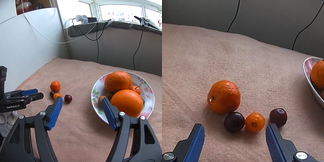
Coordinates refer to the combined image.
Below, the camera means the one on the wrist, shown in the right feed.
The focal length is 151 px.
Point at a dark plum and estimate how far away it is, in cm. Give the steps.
Position in the image: (234, 121)
Edge pixels: (226, 130), (242, 114)
Span in pixels = sqrt((242 - 226)^2 + (130 - 114)^2) = 23 px
Real span: about 2.4 cm
Distance = focal length * real span / span in pixels = 151 * 2.4 / 23 = 15.8 cm
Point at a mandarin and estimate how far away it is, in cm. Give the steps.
Position in the image: (224, 96)
Edge pixels: (223, 80), (223, 114)
Span in pixels = 114 - 80 = 34 px
Real span: about 3.9 cm
Distance = focal length * real span / span in pixels = 151 * 3.9 / 34 = 17.3 cm
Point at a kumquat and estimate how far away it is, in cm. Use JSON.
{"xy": [255, 121], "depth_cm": 16.2}
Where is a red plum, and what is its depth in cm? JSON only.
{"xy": [278, 117], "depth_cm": 18.2}
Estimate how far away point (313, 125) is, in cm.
20.6
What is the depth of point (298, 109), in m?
0.22
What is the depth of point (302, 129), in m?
0.20
